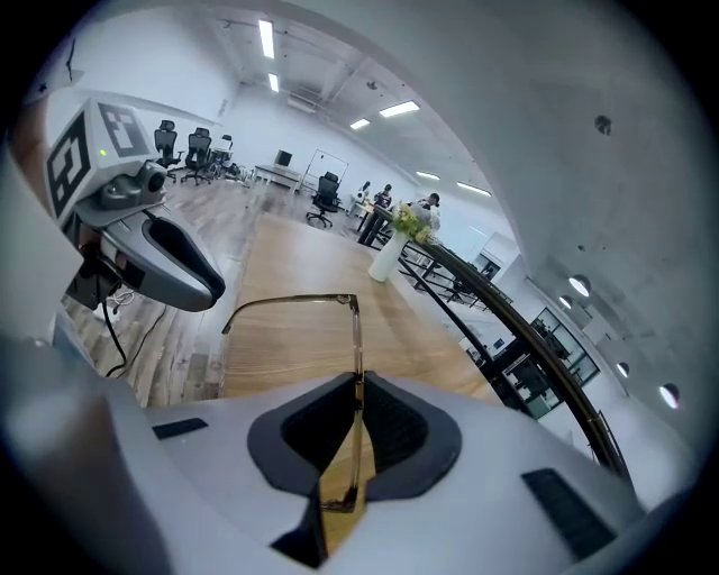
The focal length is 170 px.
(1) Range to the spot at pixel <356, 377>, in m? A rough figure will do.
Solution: about 0.10m
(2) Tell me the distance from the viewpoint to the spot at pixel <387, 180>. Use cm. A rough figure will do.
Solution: about 522cm
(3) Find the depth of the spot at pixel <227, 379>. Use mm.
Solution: about 200mm
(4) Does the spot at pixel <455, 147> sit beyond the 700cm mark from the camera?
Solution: no
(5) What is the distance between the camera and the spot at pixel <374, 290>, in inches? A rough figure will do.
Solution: about 26in
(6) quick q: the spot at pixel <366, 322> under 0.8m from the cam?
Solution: yes
